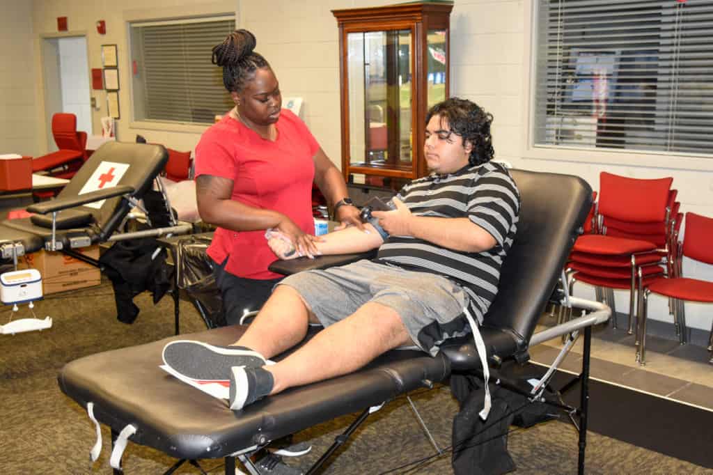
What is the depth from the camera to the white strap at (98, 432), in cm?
183.4
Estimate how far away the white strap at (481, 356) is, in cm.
205.9
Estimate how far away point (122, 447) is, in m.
1.674
